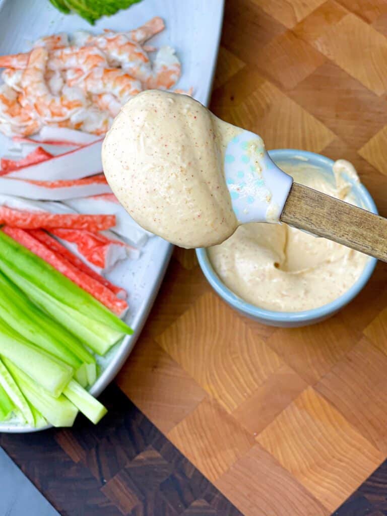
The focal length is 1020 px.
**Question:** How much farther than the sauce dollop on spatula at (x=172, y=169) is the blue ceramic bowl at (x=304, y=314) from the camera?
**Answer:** 0.083 metres

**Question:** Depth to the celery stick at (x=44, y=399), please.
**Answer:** 0.622 metres

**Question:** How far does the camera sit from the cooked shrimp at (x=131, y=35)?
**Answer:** 0.693 metres

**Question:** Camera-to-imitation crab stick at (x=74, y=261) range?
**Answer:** 0.658 metres

